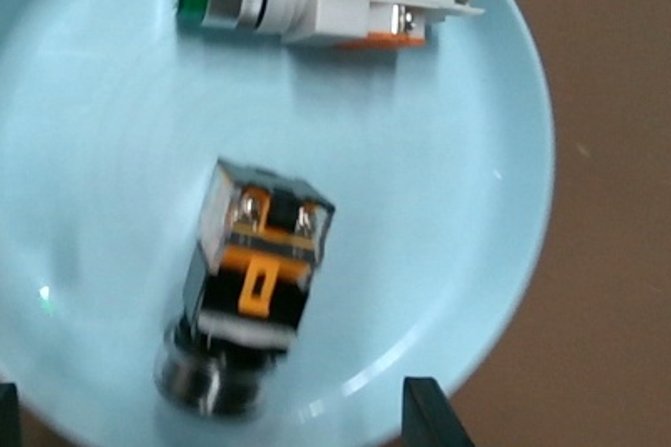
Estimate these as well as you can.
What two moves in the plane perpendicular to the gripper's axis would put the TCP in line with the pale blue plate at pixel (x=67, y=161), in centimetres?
left by 4.5; up by 5.6

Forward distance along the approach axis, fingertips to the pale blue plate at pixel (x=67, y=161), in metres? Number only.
0.029

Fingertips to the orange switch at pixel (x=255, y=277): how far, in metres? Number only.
0.031

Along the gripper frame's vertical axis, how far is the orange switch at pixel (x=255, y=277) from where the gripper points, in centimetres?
up by 2.8

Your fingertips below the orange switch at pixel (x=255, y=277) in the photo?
yes

